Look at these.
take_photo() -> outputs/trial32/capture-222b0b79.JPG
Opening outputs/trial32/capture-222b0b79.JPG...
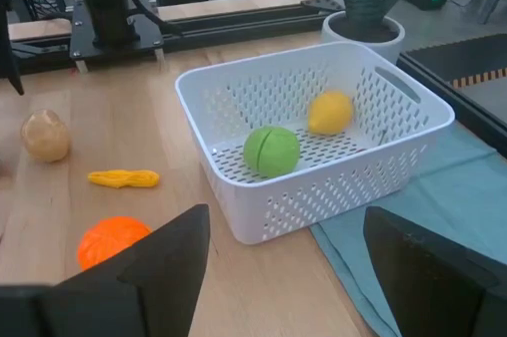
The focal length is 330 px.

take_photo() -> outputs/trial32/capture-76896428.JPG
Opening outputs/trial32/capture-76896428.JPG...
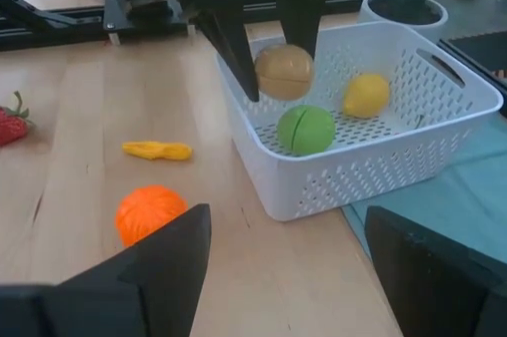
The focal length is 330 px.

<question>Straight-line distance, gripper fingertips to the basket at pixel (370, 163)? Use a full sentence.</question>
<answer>From the fingertips, the distance to the basket at pixel (370, 163) comes to 5 inches.</answer>
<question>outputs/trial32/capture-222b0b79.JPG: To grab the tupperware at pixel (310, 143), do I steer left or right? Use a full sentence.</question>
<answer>To reach the tupperware at pixel (310, 143), the hand has to go right.</answer>
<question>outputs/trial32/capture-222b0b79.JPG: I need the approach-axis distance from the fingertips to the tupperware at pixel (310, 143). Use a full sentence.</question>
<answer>The tupperware at pixel (310, 143) lies ahead of the gripper tips, along the gripper axis, by 10 inches.</answer>
